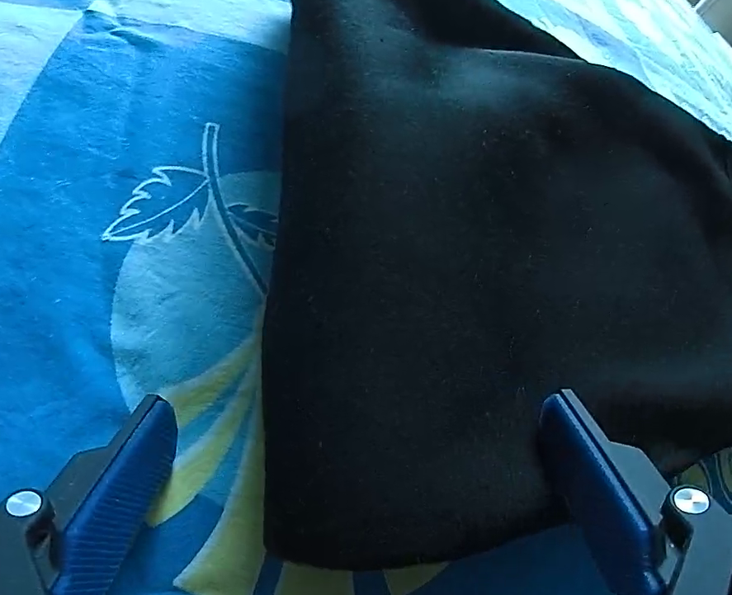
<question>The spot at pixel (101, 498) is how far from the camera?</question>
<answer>Approximately 7.5 cm.</answer>
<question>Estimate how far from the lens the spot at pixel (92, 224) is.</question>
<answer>Approximately 12.7 cm.</answer>
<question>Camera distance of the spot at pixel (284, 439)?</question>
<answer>Approximately 9.6 cm.</answer>
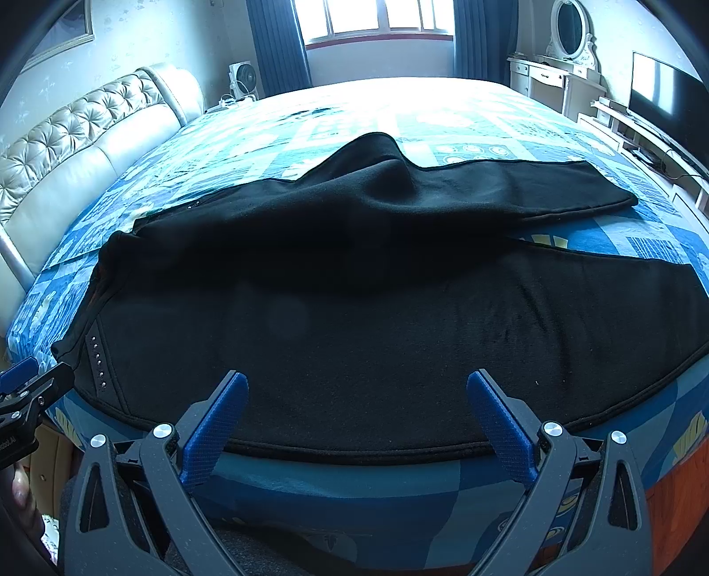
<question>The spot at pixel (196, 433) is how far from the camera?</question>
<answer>Approximately 6.5 cm.</answer>
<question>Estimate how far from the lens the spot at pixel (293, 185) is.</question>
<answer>Approximately 30.2 cm.</answer>
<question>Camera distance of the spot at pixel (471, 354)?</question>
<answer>Approximately 15.0 cm.</answer>
